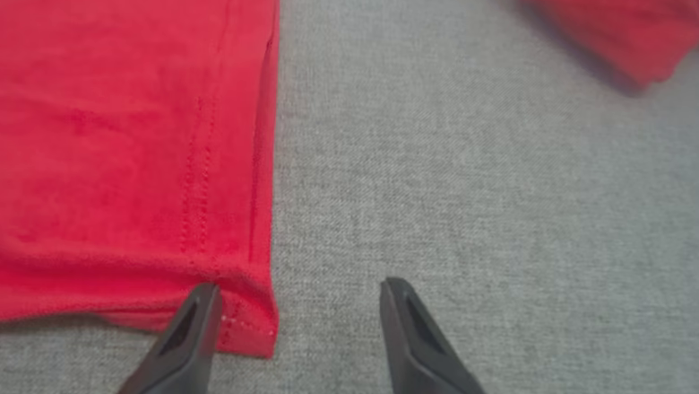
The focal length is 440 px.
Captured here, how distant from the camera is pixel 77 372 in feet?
0.301

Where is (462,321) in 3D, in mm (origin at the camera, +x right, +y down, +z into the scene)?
(30, 33, 119)

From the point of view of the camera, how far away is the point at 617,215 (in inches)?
5.96

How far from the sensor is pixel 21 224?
0.332ft

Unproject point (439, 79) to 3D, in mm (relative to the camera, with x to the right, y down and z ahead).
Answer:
(31, -41, 169)

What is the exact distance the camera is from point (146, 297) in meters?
0.102

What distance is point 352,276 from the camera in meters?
0.118

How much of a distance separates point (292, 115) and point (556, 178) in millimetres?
87

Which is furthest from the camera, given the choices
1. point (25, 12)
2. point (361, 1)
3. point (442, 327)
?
point (361, 1)

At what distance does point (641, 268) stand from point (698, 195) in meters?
0.046

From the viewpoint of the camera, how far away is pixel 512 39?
19.3cm

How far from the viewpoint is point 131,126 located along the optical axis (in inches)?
4.90

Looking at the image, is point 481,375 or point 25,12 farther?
point 25,12

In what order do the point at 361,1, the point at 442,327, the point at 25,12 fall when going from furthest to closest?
the point at 361,1 → the point at 25,12 → the point at 442,327

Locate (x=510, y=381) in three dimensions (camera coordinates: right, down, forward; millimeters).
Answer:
(41, 47, 113)

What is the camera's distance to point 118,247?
10.6 centimetres

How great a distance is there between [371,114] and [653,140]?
106 mm

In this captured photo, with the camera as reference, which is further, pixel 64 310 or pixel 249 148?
pixel 249 148

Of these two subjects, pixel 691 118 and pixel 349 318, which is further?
pixel 691 118

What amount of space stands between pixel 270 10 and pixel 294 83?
33mm

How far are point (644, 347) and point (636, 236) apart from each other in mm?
36

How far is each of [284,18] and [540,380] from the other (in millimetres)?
145

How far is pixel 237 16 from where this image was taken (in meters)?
0.159
